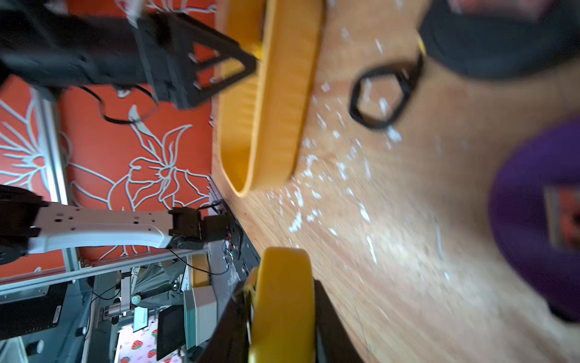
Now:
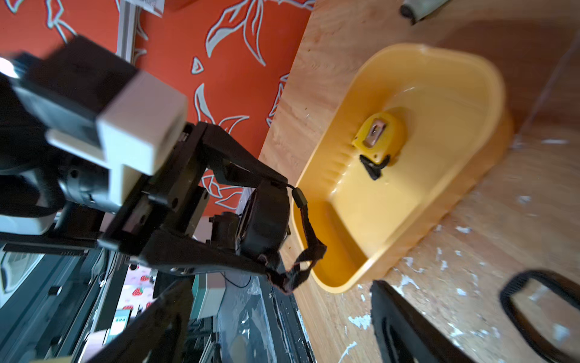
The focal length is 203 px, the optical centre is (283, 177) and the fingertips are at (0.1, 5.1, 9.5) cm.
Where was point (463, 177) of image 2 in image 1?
[289, 32]
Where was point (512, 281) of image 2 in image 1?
[353, 93]
